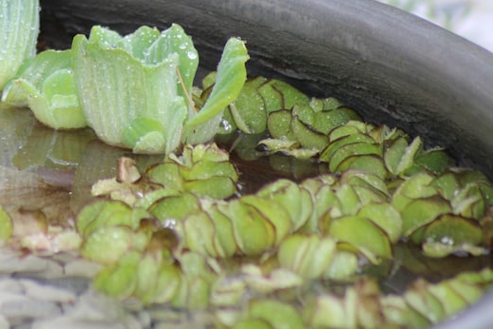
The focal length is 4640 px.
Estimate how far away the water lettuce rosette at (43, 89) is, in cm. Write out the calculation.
Endpoints: (0, 99), (79, 99)
Real size ≈ 4.3 cm
Size in the image = 79 - 0 = 79 px
Depth = focal length × real size / size in the image = 4640 × 4.3 / 79 = 252.6 cm
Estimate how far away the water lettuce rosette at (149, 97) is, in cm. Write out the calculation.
Endpoints: (74, 76), (246, 76)
Real size ≈ 9.3 cm
Size in the image = 246 - 74 = 172 px
Depth = focal length × real size / size in the image = 4640 × 9.3 / 172 = 250.9 cm
